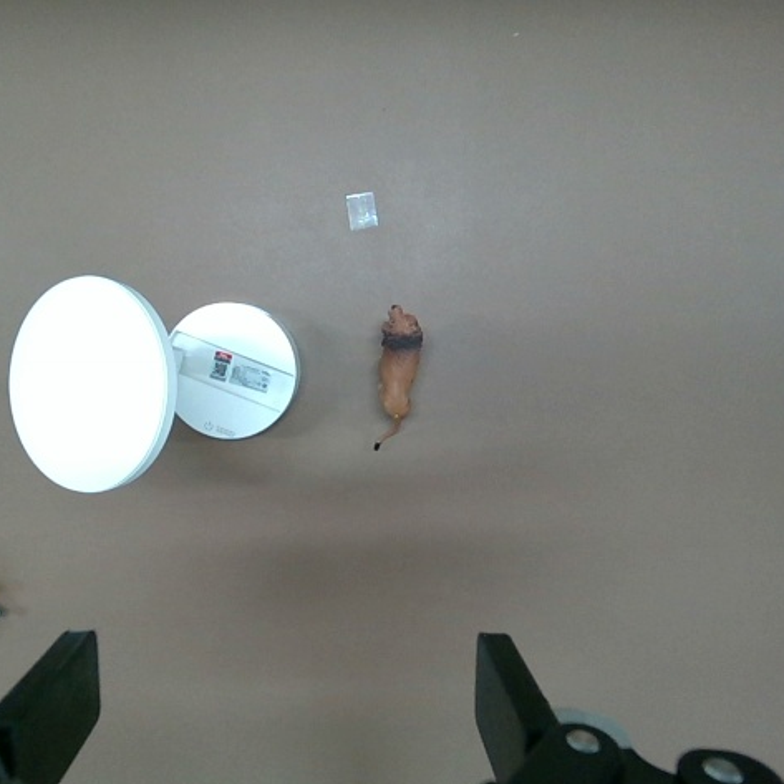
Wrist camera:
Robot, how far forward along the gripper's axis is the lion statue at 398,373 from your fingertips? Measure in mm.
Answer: 363 millimetres forward.
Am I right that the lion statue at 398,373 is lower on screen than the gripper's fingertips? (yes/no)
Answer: No.
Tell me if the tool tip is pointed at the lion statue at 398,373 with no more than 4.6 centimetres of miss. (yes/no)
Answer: no
